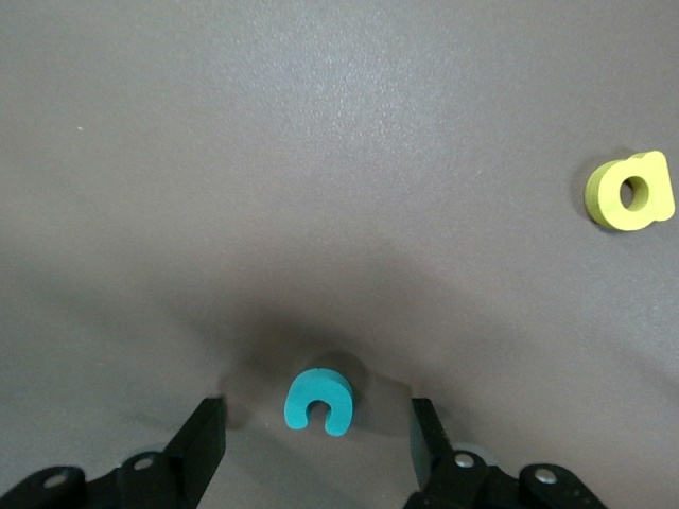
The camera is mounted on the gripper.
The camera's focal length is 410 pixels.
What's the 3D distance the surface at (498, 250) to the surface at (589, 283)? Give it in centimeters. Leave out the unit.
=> 4
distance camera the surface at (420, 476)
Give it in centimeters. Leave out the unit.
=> 13
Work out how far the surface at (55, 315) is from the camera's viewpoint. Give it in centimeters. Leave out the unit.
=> 15
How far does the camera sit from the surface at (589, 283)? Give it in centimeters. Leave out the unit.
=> 15
